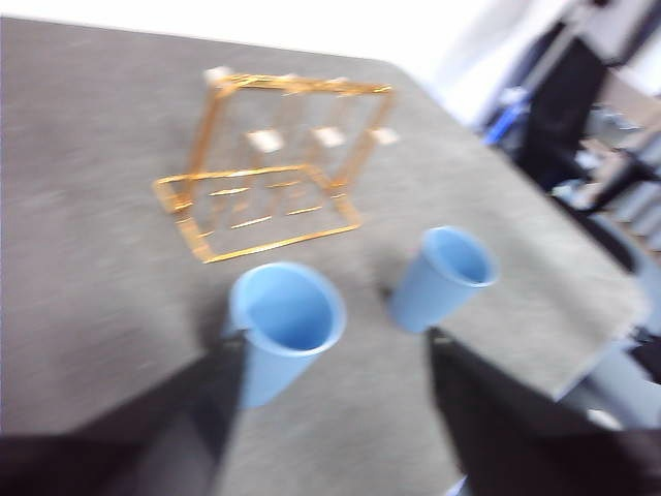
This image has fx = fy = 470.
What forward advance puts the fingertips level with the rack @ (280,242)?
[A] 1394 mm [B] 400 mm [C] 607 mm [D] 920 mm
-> [B]
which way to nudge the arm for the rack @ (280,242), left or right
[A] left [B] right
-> [A]
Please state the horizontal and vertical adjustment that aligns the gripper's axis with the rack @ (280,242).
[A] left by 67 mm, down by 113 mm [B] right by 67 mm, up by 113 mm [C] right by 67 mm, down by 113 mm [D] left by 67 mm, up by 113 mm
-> [A]
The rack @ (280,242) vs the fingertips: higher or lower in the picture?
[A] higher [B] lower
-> [A]
